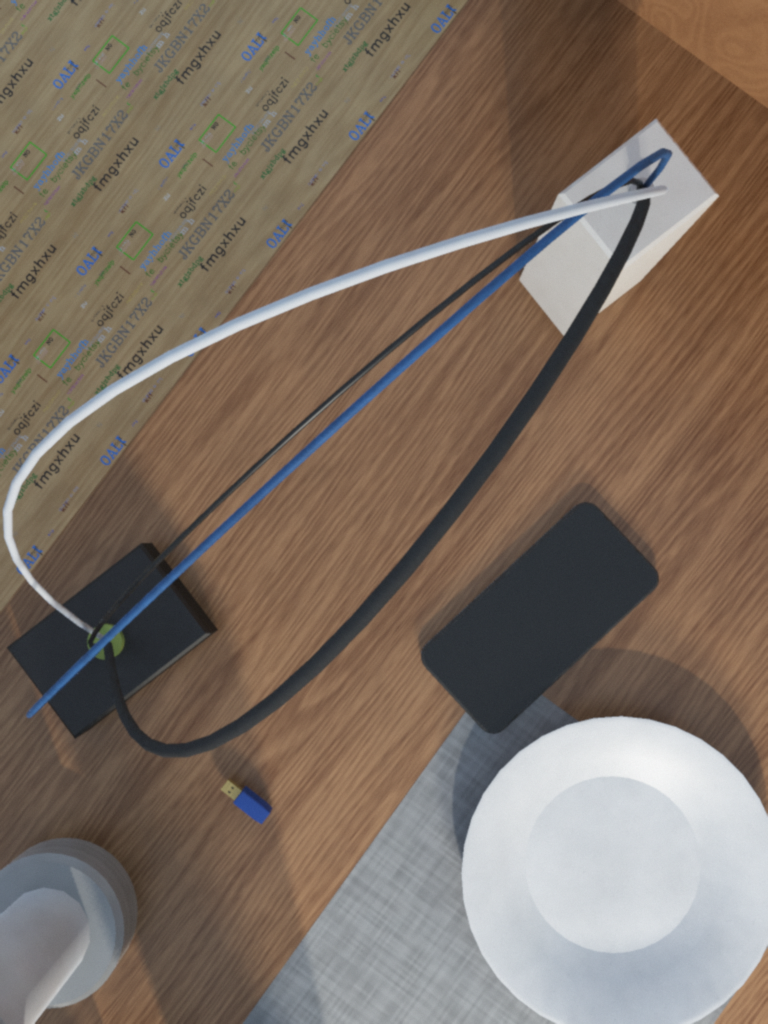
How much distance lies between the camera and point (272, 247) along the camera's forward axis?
126.1cm

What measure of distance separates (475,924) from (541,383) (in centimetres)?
40.6

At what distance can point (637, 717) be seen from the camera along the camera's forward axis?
0.554 meters

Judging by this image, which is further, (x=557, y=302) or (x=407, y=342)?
(x=407, y=342)

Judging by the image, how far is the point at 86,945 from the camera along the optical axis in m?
0.516

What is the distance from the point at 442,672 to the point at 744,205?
382 mm

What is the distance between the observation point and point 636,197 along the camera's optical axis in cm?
27.5

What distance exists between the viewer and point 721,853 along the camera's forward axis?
54.0 centimetres

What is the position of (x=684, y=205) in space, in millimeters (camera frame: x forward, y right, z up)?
(421, 154, 158)

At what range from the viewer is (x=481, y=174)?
1.866 feet

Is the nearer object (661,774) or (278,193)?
(661,774)

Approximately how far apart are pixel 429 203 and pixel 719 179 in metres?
0.201

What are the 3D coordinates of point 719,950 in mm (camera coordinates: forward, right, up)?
(532, 218, -285)

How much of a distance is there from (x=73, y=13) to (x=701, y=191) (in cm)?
124.0

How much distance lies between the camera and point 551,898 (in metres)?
0.546

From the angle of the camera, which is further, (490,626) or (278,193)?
(278,193)

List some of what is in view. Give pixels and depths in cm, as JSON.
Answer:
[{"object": "plug", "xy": [247, 801], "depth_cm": 54.5}]

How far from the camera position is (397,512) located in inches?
22.12
